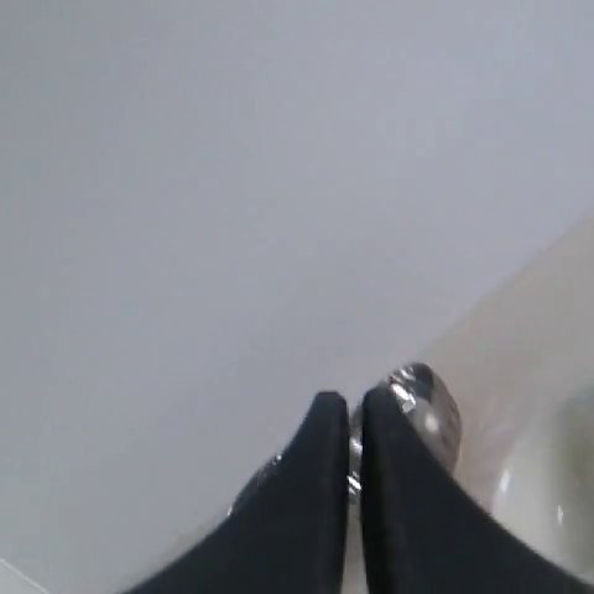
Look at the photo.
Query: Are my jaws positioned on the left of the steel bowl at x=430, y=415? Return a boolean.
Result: True
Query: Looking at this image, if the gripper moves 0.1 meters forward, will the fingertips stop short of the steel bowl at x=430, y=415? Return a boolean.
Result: True
